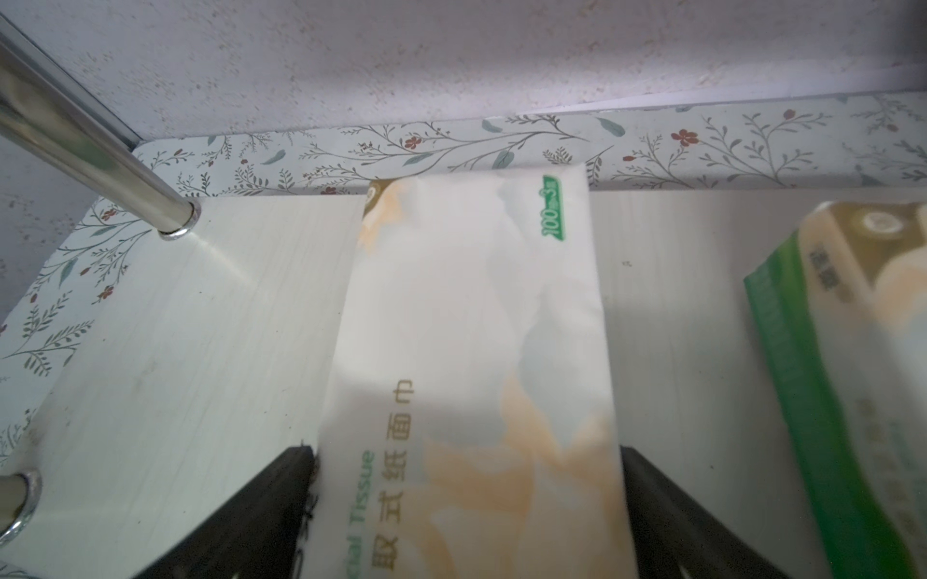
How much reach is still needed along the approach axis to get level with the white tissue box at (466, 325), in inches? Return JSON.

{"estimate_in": 0.9}

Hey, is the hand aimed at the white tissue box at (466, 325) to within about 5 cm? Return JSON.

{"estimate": true}

